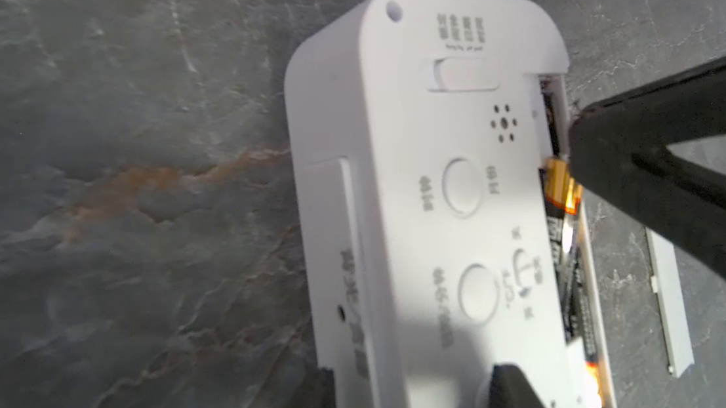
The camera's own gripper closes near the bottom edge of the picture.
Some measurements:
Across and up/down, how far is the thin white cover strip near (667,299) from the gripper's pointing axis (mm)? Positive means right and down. [145, 92]
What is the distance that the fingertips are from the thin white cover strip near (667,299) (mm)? 208
